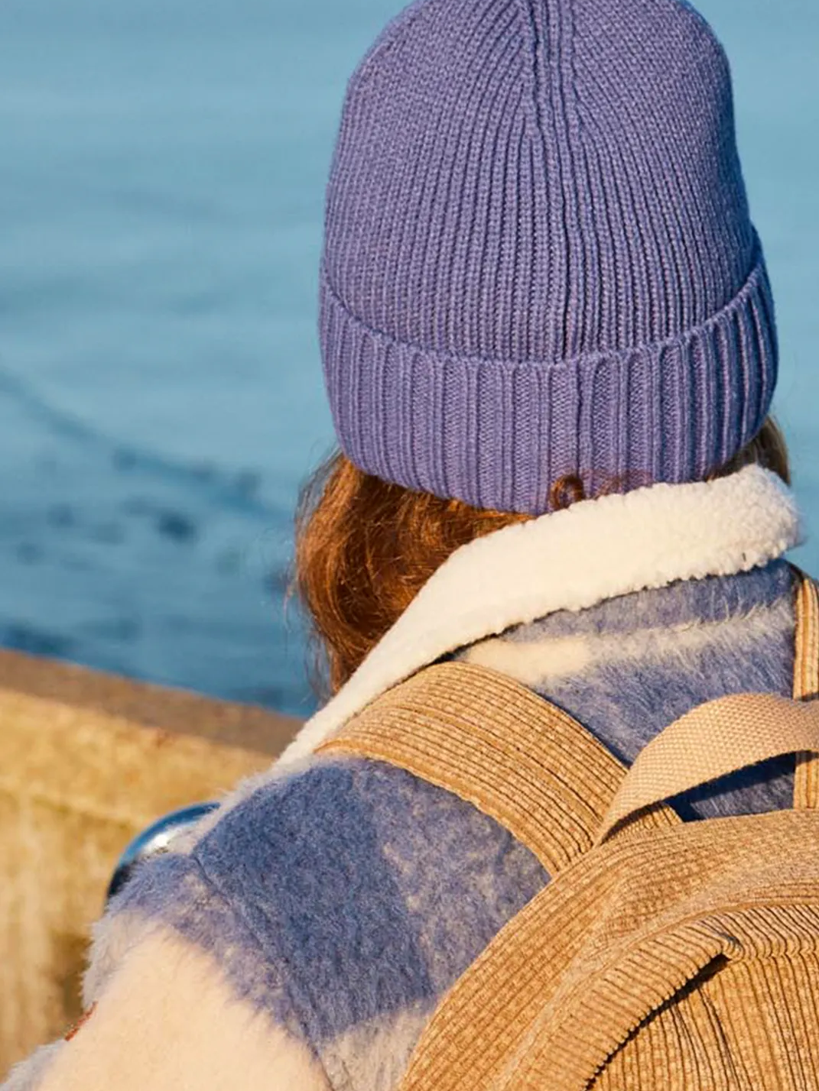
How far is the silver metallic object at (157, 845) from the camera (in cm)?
232.8
